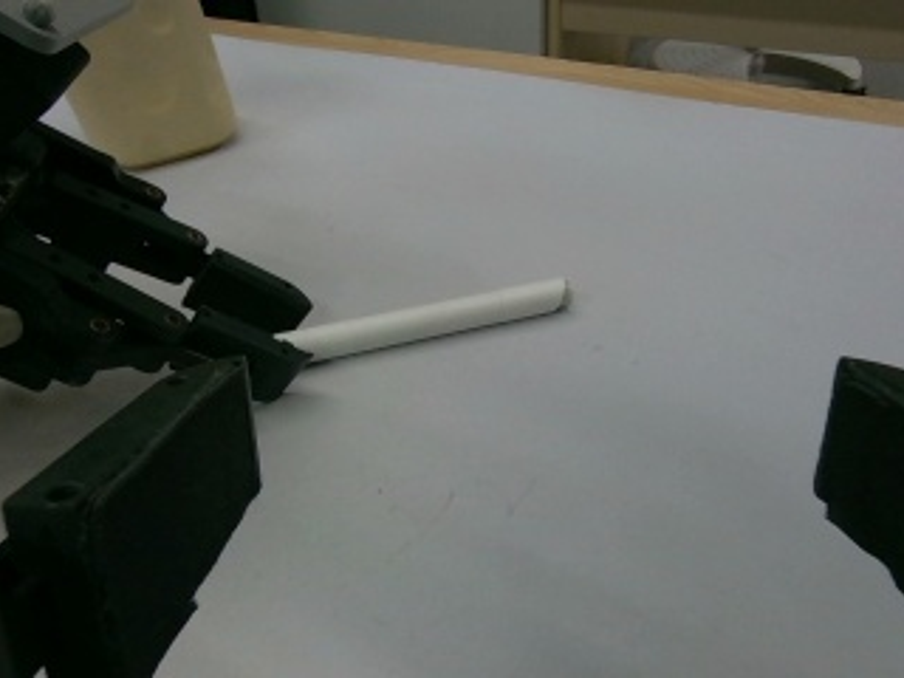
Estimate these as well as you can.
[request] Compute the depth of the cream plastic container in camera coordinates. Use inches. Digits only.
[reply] 13.1
